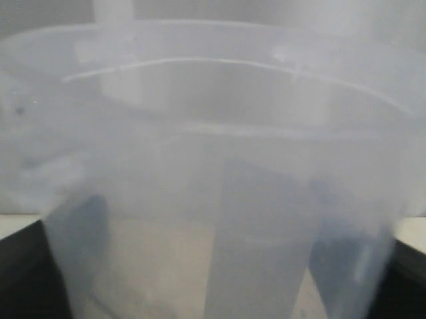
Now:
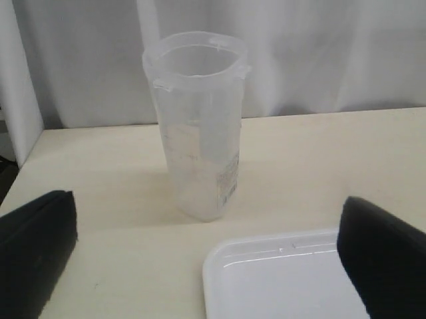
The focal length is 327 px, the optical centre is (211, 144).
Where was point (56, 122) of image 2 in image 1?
out of view
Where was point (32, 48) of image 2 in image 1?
out of view
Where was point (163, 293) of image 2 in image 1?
out of view
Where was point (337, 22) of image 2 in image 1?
out of view
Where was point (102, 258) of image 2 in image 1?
out of view
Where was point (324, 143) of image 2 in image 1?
hidden
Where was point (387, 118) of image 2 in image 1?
out of view
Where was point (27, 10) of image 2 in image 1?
out of view
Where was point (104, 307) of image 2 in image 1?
out of view
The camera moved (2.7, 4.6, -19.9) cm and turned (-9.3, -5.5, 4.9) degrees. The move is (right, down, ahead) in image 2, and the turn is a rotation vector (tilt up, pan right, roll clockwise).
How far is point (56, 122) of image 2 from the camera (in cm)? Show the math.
Match in image 1: out of view, so can't triangulate
Depth: about 46.5 cm
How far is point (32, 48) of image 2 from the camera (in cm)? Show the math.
Match in image 1: out of view, so can't triangulate
Depth: about 39.0 cm
